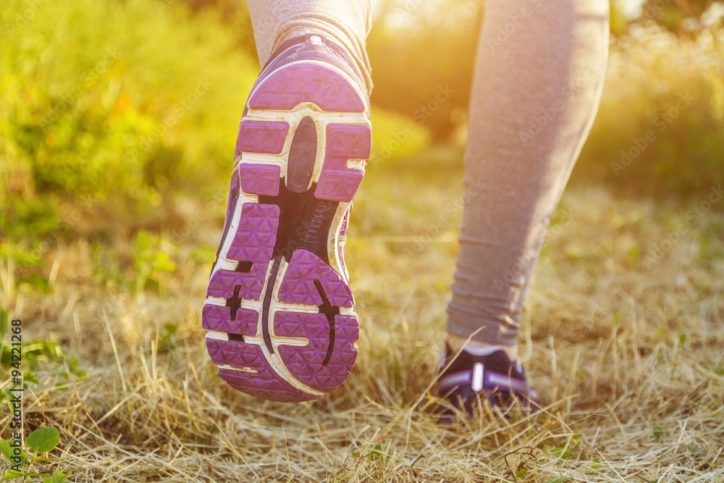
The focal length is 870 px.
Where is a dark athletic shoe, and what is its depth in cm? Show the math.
Position in the image: (292, 229)
Endpoints: (271, 397), (315, 35)
Size in the image = √((315 − 271)² + (397 − 35)²) = 365 px
Real size ≈ 25.0 cm
Distance from the camera = focal length × real size ÷ size in the image = 870 × 25.0 ÷ 365 = 59.6 cm
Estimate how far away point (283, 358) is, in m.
0.60
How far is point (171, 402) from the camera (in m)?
0.68
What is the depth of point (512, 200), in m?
0.70
